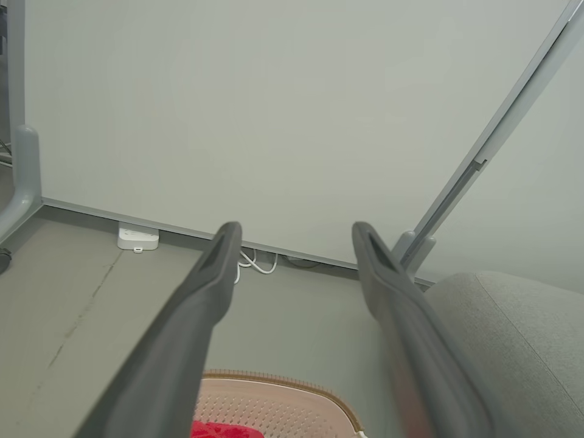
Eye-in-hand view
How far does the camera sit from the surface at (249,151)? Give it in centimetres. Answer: 67.9 cm from the camera.
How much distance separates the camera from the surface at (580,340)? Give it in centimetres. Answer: Looks like 44.1 cm.
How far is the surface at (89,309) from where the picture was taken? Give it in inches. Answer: 23.9 in or so.
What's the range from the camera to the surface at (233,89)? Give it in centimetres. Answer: Around 60.1 cm.
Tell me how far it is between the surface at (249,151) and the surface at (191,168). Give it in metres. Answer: About 0.140 m.
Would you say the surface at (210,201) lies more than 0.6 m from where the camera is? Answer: yep
